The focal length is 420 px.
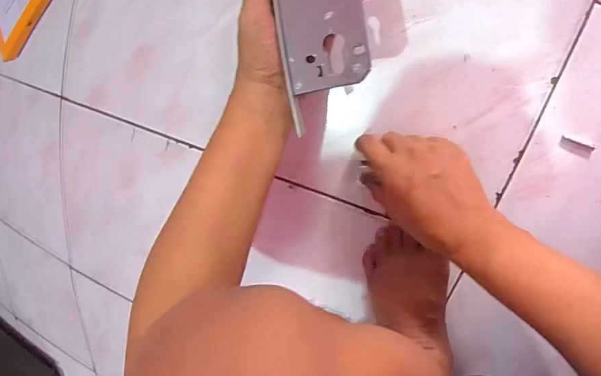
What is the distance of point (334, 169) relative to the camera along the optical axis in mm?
451

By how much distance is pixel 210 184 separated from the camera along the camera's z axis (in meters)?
0.324

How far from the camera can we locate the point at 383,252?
1.474 feet

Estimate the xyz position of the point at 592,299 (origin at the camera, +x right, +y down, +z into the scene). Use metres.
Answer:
(0.211, 0.082, 0.244)

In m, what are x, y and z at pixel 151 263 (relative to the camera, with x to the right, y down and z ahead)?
(-0.129, 0.058, 0.333)

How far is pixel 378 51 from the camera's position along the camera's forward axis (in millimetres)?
383

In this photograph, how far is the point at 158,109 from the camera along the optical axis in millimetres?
486

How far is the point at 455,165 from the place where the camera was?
34.2 centimetres

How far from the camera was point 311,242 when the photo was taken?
0.496m

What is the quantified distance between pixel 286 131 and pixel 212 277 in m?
0.136

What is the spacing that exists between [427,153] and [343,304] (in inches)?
9.70

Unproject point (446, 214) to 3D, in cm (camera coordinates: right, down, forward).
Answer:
(11.7, 2.1, 31.9)

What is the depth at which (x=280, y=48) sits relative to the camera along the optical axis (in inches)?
12.61

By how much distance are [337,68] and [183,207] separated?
0.531 feet

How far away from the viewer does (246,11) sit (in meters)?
0.313
